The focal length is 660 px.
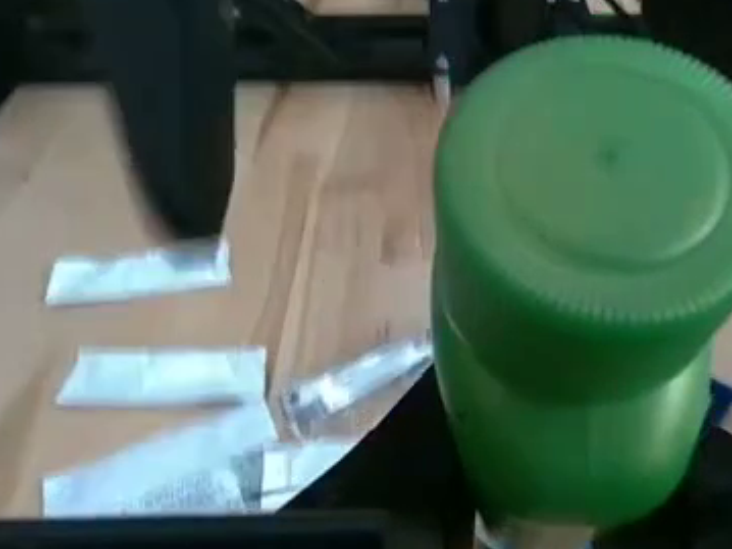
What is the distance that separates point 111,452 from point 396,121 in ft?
0.876

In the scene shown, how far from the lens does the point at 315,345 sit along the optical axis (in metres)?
0.325

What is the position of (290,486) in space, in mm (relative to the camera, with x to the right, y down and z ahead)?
(-28, 83, 271)

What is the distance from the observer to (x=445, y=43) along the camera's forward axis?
1.505 ft

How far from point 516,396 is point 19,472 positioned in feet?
0.951

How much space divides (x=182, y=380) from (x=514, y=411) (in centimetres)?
27.7

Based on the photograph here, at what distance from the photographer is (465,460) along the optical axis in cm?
6.9

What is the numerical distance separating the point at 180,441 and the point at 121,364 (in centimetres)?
5.6

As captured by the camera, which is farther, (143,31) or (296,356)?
(296,356)

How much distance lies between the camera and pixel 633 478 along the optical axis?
58 mm

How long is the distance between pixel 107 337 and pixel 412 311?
0.147 metres

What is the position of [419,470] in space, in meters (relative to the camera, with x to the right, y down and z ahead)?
(0.005, 0.019, 0.065)

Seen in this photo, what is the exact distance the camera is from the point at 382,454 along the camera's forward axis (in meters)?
0.069

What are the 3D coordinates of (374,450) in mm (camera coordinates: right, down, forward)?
(1, 18, 70)

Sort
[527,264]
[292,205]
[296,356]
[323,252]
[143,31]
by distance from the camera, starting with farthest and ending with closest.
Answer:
1. [292,205]
2. [323,252]
3. [296,356]
4. [143,31]
5. [527,264]

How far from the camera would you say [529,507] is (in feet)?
0.208

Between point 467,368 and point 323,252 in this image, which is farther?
point 323,252

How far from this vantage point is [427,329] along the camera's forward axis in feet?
1.063

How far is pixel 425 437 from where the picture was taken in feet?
0.238

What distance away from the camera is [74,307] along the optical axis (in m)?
0.358

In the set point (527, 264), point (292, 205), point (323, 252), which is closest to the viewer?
point (527, 264)

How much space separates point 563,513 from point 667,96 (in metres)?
0.039

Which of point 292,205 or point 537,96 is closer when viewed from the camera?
point 537,96
